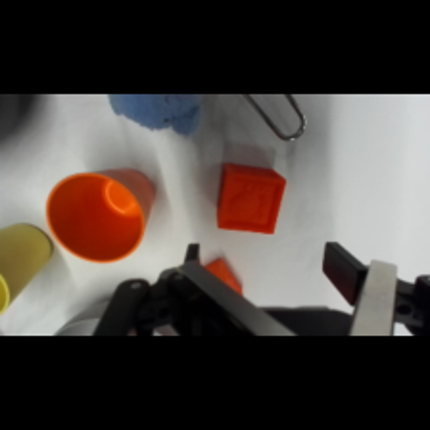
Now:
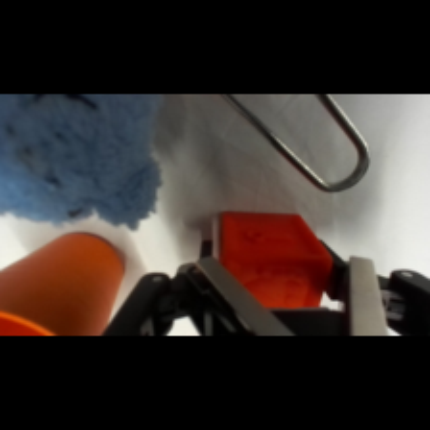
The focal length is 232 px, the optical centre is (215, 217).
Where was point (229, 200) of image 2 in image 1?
[228, 155]
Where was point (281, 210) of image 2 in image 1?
[259, 164]
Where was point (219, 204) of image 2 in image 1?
[222, 157]
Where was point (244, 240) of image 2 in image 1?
[236, 171]
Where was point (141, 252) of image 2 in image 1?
[167, 187]
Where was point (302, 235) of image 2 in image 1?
[270, 173]
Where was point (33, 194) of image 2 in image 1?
[155, 107]
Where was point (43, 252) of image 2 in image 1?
[113, 170]
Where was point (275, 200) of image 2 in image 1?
[256, 157]
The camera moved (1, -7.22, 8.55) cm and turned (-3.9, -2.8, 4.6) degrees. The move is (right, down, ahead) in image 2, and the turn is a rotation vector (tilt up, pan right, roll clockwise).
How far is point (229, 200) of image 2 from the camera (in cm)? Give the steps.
Match in image 1: (228, 155)
Lens distortion: small
Corrected for the turn = (228, 155) rotated by (3.9, 2.8, -4.6) degrees = (234, 136)
Shift in y = 136 - 200 = -64 px
Pixels from centre = 136 - 217 = -81 px
Depth = (focal length · move down - pixels from centre · move ahead) / shift = (232 · (-7.22) - (-81) · 8.55) / (-64) = (-1675.04 - (-692.55)) / (-64) = -982.49 / (-64) = 15.4 cm
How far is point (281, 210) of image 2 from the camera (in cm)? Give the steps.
Match in image 1: (259, 164)
Lens distortion: small
Corrected for the turn = (259, 164) rotated by (3.9, 2.8, -4.6) degrees = (267, 143)
Shift in y = 143 - 210 = -67 px
Pixels from centre = 143 - 217 = -74 px
Depth = (focal length · move down - pixels from centre · move ahead) / shift = (232 · (-7.22) - (-74) · 8.55) / (-67) = (-1675.04 - (-632.7)) / (-67) = -1042.34 / (-67) = 15.6 cm
